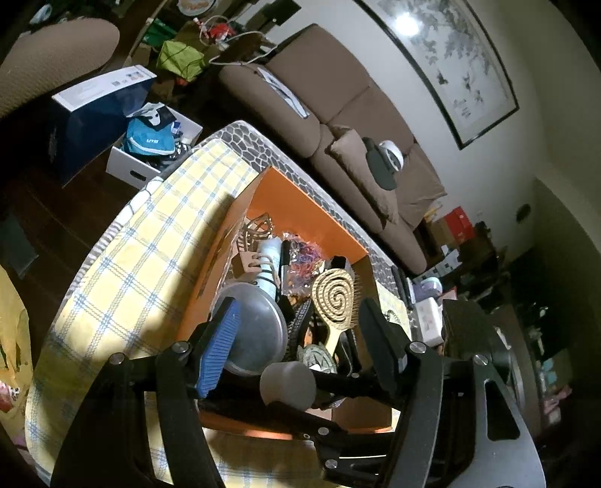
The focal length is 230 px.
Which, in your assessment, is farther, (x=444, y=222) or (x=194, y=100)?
(x=444, y=222)

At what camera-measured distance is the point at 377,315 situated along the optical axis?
3.72 inches

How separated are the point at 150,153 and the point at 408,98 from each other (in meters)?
1.816

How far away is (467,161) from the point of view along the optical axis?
5.720ft

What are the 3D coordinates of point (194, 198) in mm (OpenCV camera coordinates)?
(-139, -59, 286)

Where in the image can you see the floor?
[88,194]

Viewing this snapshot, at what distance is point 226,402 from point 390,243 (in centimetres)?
139.9

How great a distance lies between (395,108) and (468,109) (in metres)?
0.800

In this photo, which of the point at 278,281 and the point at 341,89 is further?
the point at 341,89

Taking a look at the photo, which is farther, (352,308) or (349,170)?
(349,170)

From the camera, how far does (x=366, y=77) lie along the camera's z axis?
1.287 meters

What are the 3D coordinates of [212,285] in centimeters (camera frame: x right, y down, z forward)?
(-6.4, 3.2, 16.2)

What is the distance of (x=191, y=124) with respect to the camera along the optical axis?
810 millimetres

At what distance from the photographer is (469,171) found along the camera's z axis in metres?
1.818

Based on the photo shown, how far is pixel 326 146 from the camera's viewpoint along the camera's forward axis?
1069 mm

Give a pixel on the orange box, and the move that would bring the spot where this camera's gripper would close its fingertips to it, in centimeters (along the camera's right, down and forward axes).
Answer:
(319, 222), offset (3.2, -6.6, 22.6)

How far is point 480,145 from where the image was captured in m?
1.599

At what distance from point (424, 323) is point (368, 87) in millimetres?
1525

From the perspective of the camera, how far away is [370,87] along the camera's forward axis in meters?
1.335
